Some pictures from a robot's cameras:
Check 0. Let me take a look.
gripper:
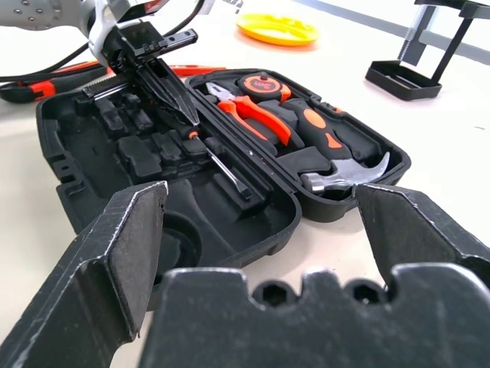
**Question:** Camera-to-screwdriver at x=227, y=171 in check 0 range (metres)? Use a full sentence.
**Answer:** Judging by eye, the screwdriver at x=227, y=171 in check 0 is 0.255 metres from the camera.

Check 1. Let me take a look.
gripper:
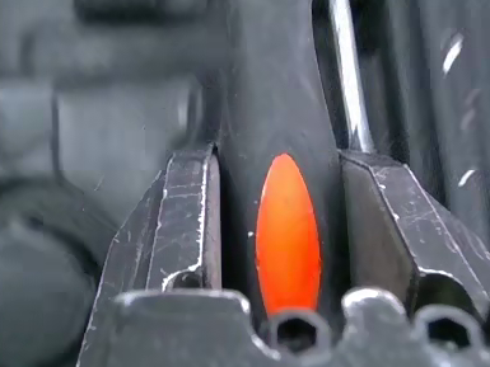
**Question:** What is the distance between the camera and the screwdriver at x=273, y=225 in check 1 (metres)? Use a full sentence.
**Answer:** The screwdriver at x=273, y=225 in check 1 is at a depth of 0.082 metres.

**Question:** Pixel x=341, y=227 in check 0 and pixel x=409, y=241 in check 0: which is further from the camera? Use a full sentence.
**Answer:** Of pixel x=341, y=227 in check 0 and pixel x=409, y=241 in check 0, the one farther from the camera is pixel x=341, y=227 in check 0.

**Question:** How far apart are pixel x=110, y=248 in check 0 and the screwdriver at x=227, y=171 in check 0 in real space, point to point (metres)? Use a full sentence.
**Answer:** The distance of pixel x=110, y=248 in check 0 from the screwdriver at x=227, y=171 in check 0 is about 0.196 metres.

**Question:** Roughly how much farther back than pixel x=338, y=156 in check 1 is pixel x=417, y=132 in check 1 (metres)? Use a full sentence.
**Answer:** Pixel x=417, y=132 in check 1 sits deeper in the scene than pixel x=338, y=156 in check 1, by 0.032 metres.

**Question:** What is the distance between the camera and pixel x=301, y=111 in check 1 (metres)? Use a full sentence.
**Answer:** The estimated depth of pixel x=301, y=111 in check 1 from the camera is 0.088 metres.

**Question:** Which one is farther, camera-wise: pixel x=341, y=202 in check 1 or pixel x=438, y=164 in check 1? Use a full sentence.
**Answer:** As for pixel x=341, y=202 in check 1 and pixel x=438, y=164 in check 1, the farther away is pixel x=438, y=164 in check 1.

